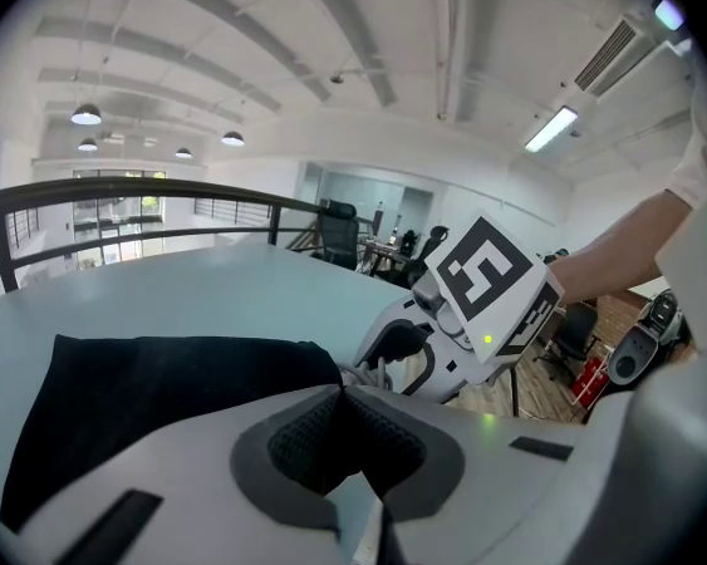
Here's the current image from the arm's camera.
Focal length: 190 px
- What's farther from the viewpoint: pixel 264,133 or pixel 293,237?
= pixel 264,133
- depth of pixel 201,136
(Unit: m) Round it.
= 4.6
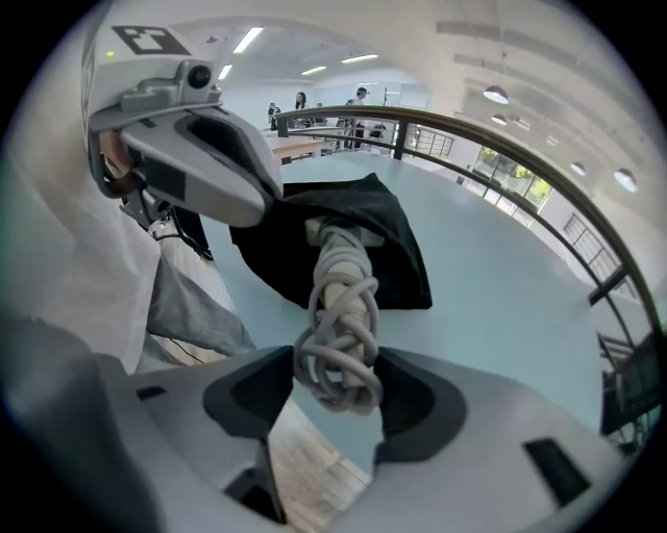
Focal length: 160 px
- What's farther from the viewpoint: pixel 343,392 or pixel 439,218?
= pixel 439,218
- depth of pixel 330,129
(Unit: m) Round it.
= 1.9
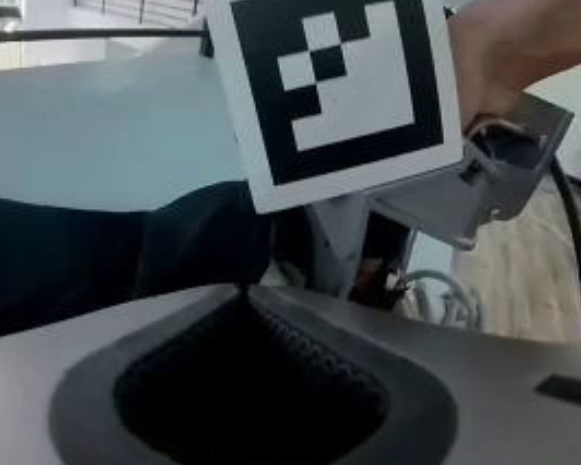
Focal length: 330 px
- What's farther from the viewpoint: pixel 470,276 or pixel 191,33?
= pixel 470,276
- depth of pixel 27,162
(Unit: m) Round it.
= 0.3
